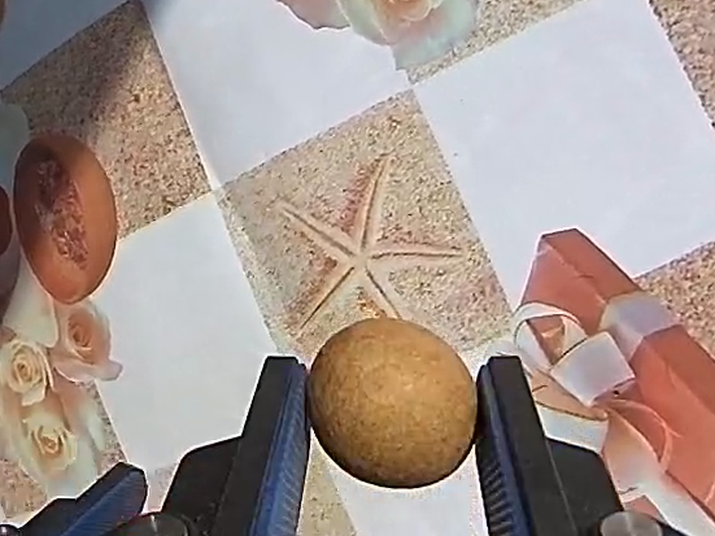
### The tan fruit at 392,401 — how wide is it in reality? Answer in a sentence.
The width of the tan fruit at 392,401 is 0.023 m.

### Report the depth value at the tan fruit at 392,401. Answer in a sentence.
Along the camera's viewing axis, the tan fruit at 392,401 is 0.105 m out.

